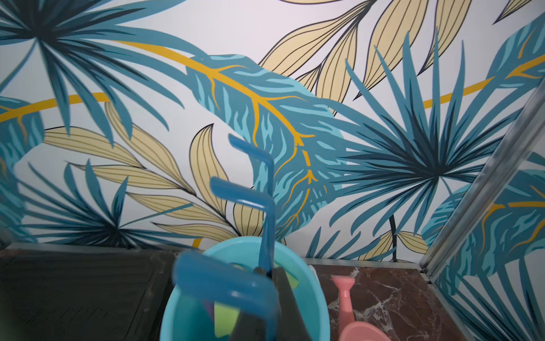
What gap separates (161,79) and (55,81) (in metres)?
0.196

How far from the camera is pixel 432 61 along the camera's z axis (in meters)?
0.346

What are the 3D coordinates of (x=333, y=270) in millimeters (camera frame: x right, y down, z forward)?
(179, 259, 519)

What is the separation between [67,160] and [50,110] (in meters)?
0.101

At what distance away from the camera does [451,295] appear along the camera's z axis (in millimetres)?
520

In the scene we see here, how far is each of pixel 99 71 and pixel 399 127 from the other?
58.9 centimetres

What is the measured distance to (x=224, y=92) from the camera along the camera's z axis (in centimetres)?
36.6

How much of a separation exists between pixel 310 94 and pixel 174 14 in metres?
0.263

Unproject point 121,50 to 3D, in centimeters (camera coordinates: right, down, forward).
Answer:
(-25.3, -19.0, 33.2)

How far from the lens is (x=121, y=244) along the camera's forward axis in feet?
1.748

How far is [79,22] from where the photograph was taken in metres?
0.314

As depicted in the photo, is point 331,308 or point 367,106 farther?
point 331,308

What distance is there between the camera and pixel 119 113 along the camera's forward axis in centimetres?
37.8

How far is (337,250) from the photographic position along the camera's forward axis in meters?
0.558

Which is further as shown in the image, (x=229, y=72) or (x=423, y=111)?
(x=423, y=111)

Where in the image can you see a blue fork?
[267,224]

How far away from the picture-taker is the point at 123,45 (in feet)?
1.078
